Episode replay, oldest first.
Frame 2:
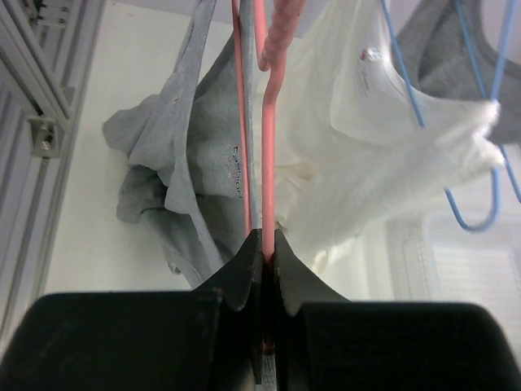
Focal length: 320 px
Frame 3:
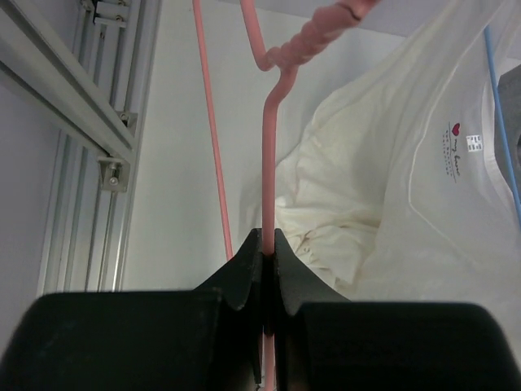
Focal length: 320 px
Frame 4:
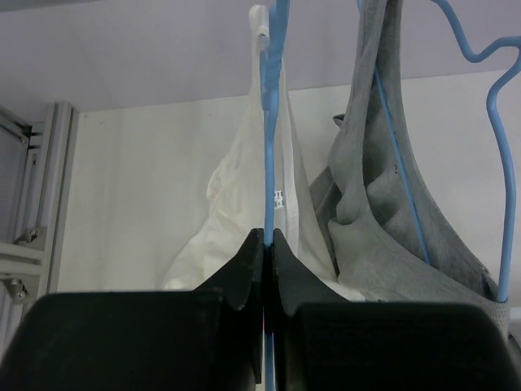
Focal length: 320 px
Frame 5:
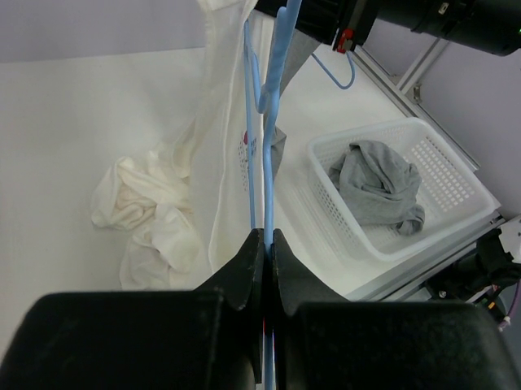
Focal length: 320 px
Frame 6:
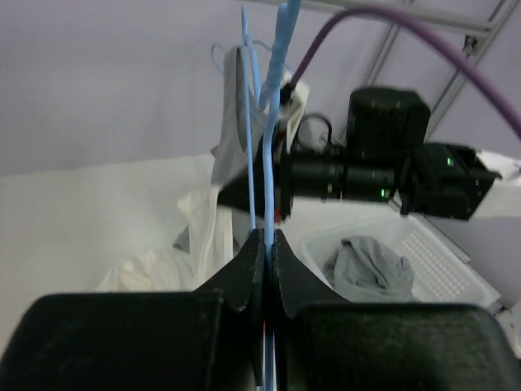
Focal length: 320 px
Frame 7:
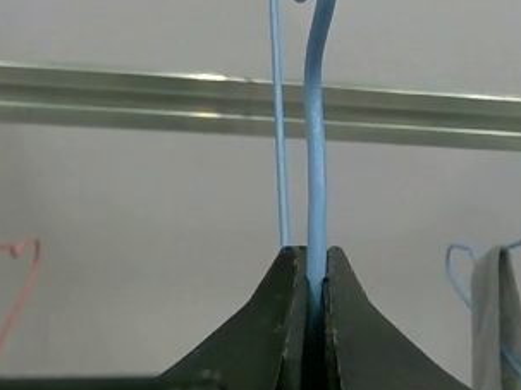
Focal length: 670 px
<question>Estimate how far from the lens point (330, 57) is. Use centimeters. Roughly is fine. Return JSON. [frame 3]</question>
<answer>{"result_cm": 59}</answer>
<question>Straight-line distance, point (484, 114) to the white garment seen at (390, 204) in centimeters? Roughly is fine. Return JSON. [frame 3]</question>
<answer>{"result_cm": 16}</answer>
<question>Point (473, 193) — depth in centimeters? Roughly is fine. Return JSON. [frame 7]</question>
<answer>{"result_cm": 71}</answer>
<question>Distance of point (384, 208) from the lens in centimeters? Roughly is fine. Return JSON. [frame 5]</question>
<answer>{"result_cm": 60}</answer>
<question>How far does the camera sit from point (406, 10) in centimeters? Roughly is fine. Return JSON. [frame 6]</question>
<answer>{"result_cm": 55}</answer>
